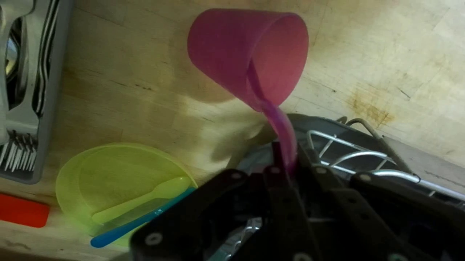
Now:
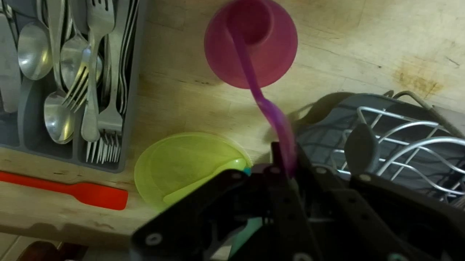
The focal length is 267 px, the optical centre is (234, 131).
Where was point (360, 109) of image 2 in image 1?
[310, 133]
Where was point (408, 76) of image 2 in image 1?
[361, 103]
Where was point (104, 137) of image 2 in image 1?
[16, 140]
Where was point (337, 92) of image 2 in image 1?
[290, 113]
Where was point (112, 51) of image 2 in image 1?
[30, 38]
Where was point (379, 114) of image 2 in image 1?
[330, 140]
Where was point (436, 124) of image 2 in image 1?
[385, 155]
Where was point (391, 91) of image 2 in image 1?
[345, 117]
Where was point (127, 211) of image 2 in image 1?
[48, 229]
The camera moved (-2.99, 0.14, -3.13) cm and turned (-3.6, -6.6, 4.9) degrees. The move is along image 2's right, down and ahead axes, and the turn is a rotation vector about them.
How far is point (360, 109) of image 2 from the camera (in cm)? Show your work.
In image 1: (310, 133)
Lens distortion: small
Without the rotation = (310, 133) rotated by (3.6, 6.6, -4.9) degrees = (344, 108)
Shift in x = 344 - 360 = -16 px
Pixels from centre = 344 - 234 = 110 px
Depth = (focal length * move right - pixels from centre * move ahead) / shift = (267 * (-2.99) - 110 * (-3.13)) / (-16) = (-798.33 - (-344.3)) / (-16) = -454.03 / (-16) = 28.4 cm
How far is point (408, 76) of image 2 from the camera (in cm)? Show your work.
In image 1: (361, 103)
Lens distortion: small
Without the rotation = (361, 103) rotated by (3.6, 6.6, -4.9) degrees = (399, 71)
Shift in x = 399 - 408 = -9 px, too small to triangulate
Depth by eye ~ 32.0 cm
